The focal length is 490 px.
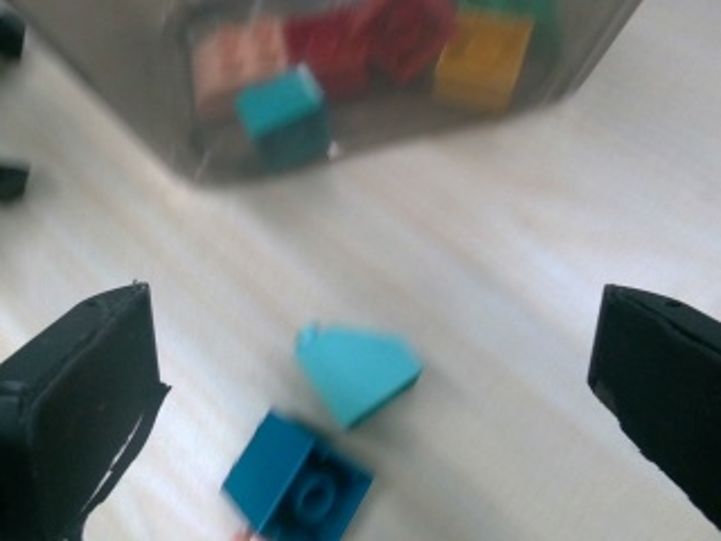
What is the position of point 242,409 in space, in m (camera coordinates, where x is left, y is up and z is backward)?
(0.045, -0.053, -0.183)

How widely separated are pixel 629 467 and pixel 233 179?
0.626 feet

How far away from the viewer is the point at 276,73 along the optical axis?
0.510 ft

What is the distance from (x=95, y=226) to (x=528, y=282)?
188mm

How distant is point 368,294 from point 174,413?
8.8 cm

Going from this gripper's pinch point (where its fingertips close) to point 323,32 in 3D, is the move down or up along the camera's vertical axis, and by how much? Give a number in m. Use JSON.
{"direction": "up", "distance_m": 0.077}

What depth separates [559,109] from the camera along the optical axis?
0.739 ft

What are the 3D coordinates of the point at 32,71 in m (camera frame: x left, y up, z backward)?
(0.176, 0.107, -0.250)

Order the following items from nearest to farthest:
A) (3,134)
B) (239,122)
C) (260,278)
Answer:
(239,122) < (260,278) < (3,134)

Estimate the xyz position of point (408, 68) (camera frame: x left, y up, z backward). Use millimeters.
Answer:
(-16, 70, -170)

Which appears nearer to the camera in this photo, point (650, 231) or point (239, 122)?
point (239, 122)

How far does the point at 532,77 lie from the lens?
0.656 feet

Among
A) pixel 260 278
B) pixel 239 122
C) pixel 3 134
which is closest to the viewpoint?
pixel 239 122

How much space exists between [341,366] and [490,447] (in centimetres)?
6.4

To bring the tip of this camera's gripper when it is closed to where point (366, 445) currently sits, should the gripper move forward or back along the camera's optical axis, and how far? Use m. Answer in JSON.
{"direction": "forward", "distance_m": 0.065}

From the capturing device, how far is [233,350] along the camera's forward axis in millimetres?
192

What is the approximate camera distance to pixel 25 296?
203 millimetres

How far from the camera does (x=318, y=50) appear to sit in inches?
5.91

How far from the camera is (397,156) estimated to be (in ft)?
0.722

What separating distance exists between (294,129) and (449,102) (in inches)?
2.53

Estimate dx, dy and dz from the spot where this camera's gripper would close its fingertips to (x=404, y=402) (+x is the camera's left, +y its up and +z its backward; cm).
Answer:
(-1.4, -4.2, -6.9)

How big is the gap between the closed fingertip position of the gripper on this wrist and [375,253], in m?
0.092

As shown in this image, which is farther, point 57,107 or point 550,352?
point 57,107

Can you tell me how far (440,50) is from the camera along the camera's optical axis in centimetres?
16.6

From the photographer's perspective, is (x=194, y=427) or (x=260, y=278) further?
(x=260, y=278)

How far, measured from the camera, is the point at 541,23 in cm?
17.0

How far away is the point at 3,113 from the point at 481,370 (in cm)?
26.5
